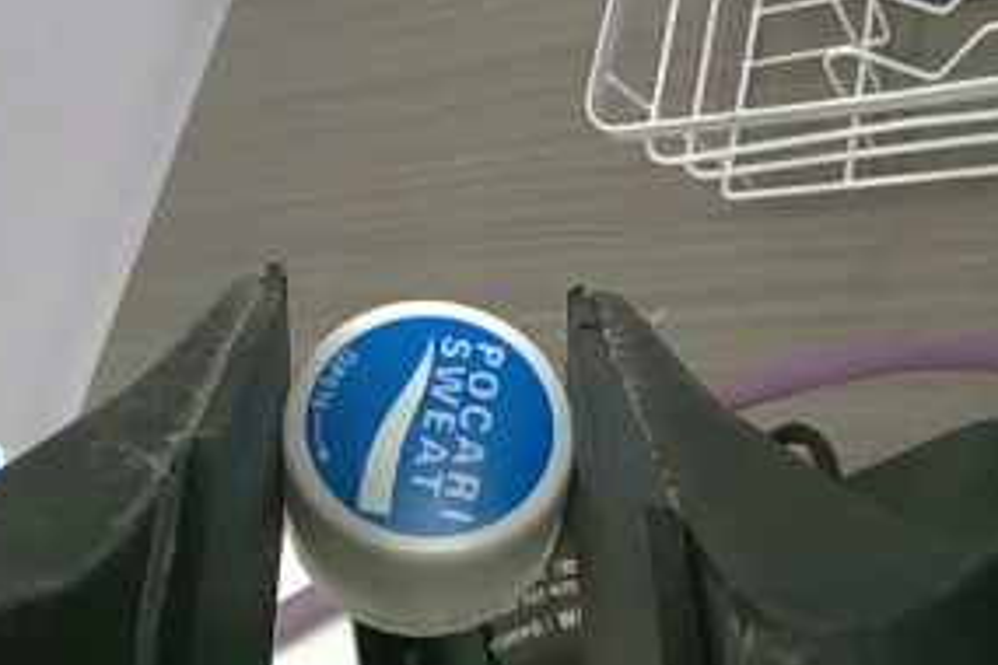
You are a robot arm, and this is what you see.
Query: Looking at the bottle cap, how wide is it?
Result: 2.7 centimeters
